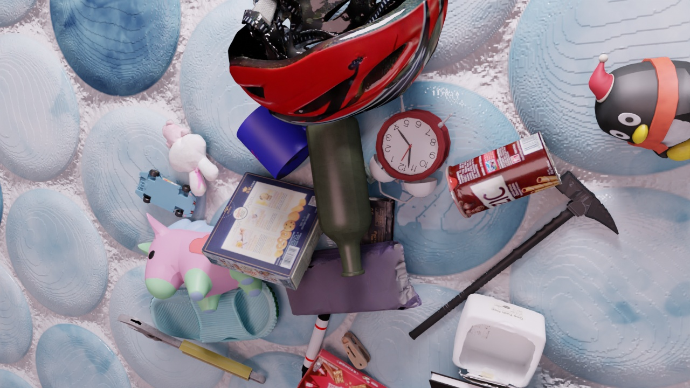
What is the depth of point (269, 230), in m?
0.69
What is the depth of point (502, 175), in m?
0.58
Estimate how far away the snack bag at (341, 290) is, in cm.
71.4
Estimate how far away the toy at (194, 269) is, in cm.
78.6
